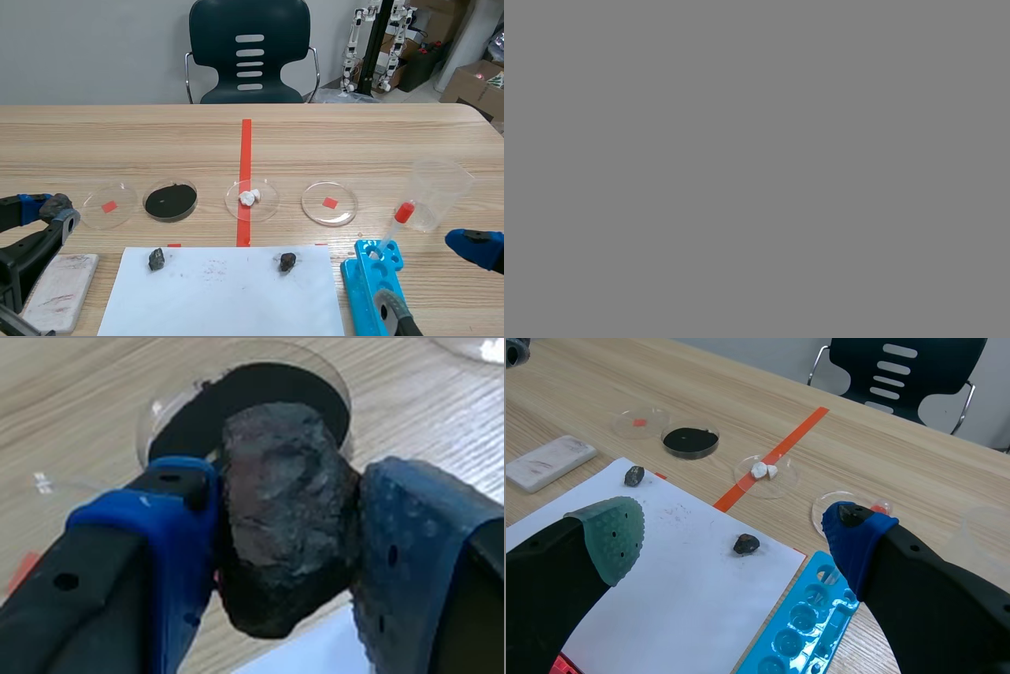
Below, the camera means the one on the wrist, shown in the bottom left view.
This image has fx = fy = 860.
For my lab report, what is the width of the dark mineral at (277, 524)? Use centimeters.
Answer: 2.1 cm.
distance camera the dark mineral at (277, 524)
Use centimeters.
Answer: 12.1 cm.
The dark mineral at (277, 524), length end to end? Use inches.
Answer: 1.4 in.
